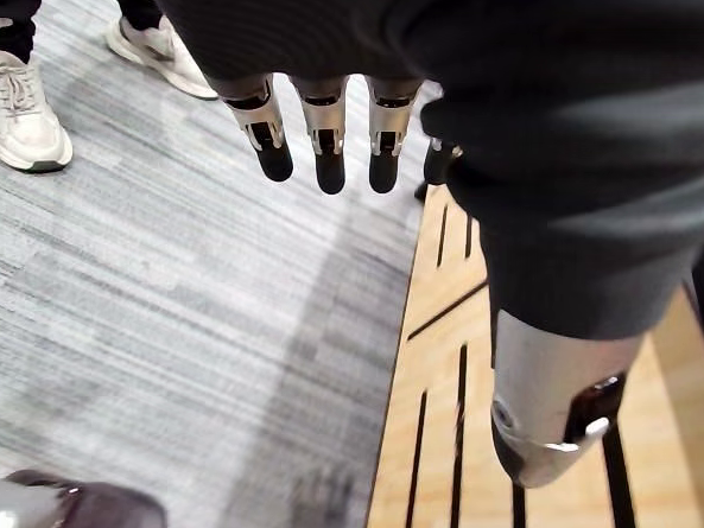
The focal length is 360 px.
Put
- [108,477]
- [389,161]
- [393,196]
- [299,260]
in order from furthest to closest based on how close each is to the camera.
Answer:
[393,196] > [299,260] > [108,477] > [389,161]

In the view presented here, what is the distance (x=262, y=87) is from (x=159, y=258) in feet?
2.273

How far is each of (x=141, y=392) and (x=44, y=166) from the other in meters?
0.463

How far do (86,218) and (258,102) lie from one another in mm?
739

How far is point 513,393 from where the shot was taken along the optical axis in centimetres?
8.7

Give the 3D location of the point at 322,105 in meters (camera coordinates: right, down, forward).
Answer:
(-0.011, -0.061, 0.140)

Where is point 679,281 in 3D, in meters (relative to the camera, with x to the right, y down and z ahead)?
(0.059, 0.003, 0.062)

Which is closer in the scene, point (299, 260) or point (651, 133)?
point (651, 133)

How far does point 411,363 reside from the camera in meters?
0.727

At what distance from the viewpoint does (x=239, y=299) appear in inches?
29.15

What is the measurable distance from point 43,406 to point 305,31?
0.683 m

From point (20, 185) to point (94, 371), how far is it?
0.385 m

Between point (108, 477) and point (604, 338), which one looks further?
point (108, 477)

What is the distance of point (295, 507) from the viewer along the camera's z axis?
588 mm

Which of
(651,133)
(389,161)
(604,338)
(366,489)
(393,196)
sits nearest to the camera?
(651,133)

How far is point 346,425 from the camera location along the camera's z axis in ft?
2.259

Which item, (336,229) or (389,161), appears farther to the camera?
(336,229)

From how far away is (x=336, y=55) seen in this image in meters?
0.077

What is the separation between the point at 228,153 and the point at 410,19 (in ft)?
3.287

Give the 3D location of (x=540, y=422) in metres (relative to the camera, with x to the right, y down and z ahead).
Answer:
(0.047, 0.040, 0.086)

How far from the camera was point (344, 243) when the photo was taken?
0.950 m

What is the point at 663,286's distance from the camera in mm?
61

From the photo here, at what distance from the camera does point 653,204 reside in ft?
0.171
